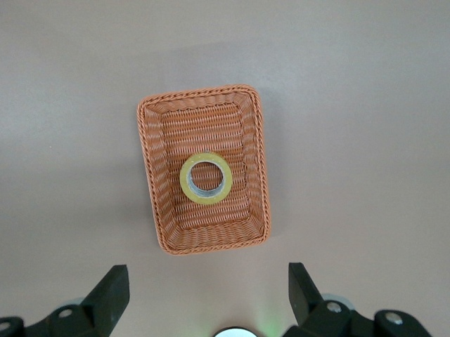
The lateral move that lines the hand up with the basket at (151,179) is 139 millimeters to the left.
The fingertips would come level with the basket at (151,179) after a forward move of 397 millimeters.
